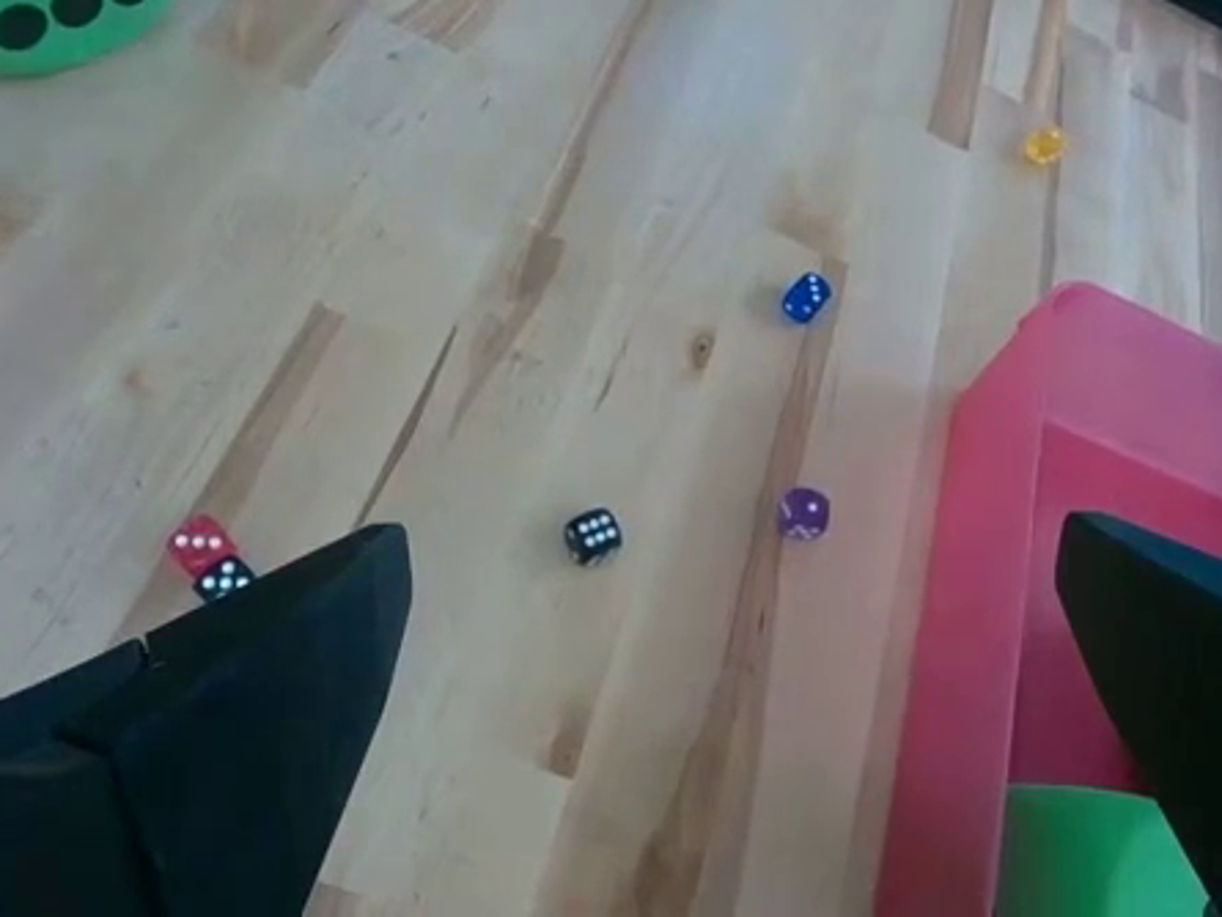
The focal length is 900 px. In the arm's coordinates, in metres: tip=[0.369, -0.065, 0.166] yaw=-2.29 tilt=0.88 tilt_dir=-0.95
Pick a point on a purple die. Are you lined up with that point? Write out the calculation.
Purple die: pixel (800, 503)
Where the gripper would land if lowered vertically: (545, 762)
Gap right in the image: about 0.079 m
Gap up in the image: about 0.085 m
Image right, in the arm's axes = (cos(yaw), sin(yaw)) = (cos(-2.29), sin(-2.29)) = (-0.659, -0.752)
Image up, in the arm's axes = (-sin(yaw), cos(yaw)) = (0.752, -0.659)
Move = gap right * image right + gap up * image up = 0.079 * (-0.659, -0.752) + 0.085 * (0.752, -0.659) = (0.012, -0.115) m
Target = tip + move = (0.369, -0.065) + (0.012, -0.115) = (0.381, -0.180) m
Length of the move = sqrt(0.012^2 + (-0.115)^2) = 0.116 m
Lined up (within 0.02 m)? 0.116 >= 0.02, so no
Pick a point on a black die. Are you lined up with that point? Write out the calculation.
Black die: pixel (594, 531)
Where the gripper would land if lowered vertically: (545, 762)
Gap right in the image: about 0.009 m
Gap up in the image: about 0.066 m
Image right, in the arm's axes = (cos(yaw), sin(yaw)) = (cos(-2.29), sin(-2.29)) = (-0.659, -0.752)
Image up, in the arm's axes = (-sin(yaw), cos(yaw)) = (0.752, -0.659)
Move = gap right * image right + gap up * image up = 0.009 * (-0.659, -0.752) + 0.066 * (0.752, -0.659) = (0.044, -0.050) m
Target = tip + move = (0.369, -0.065) + (0.044, -0.050) = (0.413, -0.115) m
Length of the move = sqrt(0.044^2 + (-0.050)^2) = 0.067 m
Lined up (within 0.02 m)? 0.067 >= 0.02, so no
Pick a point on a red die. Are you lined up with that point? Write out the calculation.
Red die: pixel (201, 544)
Where the gripper would land if lowered vertically: (545, 762)
Gap right in the image: about -0.101 m
Gap up in the image: about 0.051 m
Image right, in the arm's axes = (cos(yaw), sin(yaw)) = (cos(-2.29), sin(-2.29)) = (-0.659, -0.752)
Image up, in the arm's axes = (-sin(yaw), cos(yaw)) = (0.752, -0.659)
Move = gap right * image right + gap up * image up = -0.101 * (-0.659, -0.752) + 0.051 * (0.752, -0.659) = (0.105, 0.042) m
Target = tip + move = (0.369, -0.065) + (0.105, 0.042) = (0.474, -0.023) m
Length of the move = sqrt(0.105^2 + 0.042^2) = 0.113 m
Lined up (within 0.02 m)? 0.113 >= 0.02, so no
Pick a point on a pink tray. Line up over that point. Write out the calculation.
Pink tray: pixel (1119, 421)
Where the gripper would land if lowered vertically: (545, 762)
Gap right in the image: about 0.217 m
Gap up in the image: about 0.134 m
Image right, in the arm's axes = (cos(yaw), sin(yaw)) = (cos(-2.29), sin(-2.29)) = (-0.659, -0.752)
Image up, in the arm's axes = (-sin(yaw), cos(yaw)) = (0.752, -0.659)
Move = gap right * image right + gap up * image up = 0.217 * (-0.659, -0.752) + 0.134 * (0.752, -0.659) = (-0.042, -0.251) m
Target = tip + move = (0.369, -0.065) + (-0.042, -0.251) = (0.327, -0.316) m
Length of the move = sqrt((-0.042)^2 + (-0.251)^2) = 0.254 m
Lined up before the move (within 0.02 m)? 0.254 >= 0.02, so no
